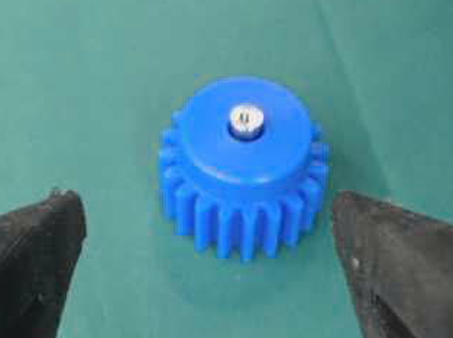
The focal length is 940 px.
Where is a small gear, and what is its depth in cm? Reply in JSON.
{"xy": [243, 158], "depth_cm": 33.4}
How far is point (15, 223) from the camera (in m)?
0.132
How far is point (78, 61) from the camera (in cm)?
41.4
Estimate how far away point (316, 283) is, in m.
0.355
